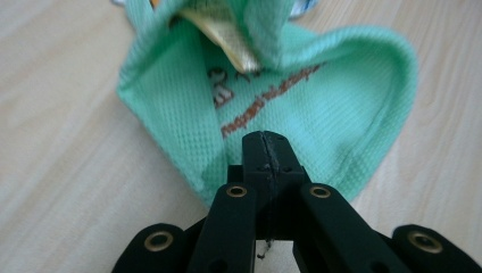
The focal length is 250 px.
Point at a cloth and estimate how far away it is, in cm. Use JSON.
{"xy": [329, 94], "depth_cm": 11.9}
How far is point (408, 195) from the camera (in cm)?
12.3
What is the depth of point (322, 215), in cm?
6.1
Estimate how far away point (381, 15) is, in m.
0.163
